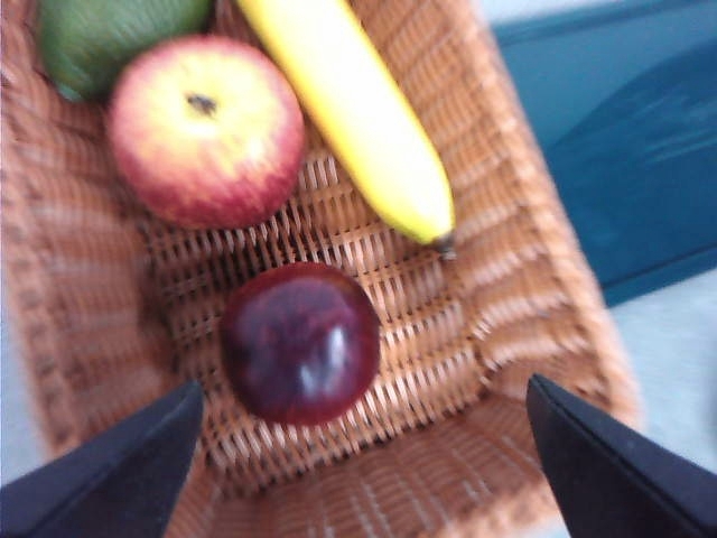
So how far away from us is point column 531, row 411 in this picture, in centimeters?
11.9 centimeters
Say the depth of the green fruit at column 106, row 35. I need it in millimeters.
188 millimeters
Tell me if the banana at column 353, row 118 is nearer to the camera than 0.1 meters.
no
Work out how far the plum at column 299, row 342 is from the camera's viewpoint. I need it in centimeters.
16.7 centimeters
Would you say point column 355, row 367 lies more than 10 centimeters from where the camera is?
yes
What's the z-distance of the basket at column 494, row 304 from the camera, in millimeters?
223 millimeters
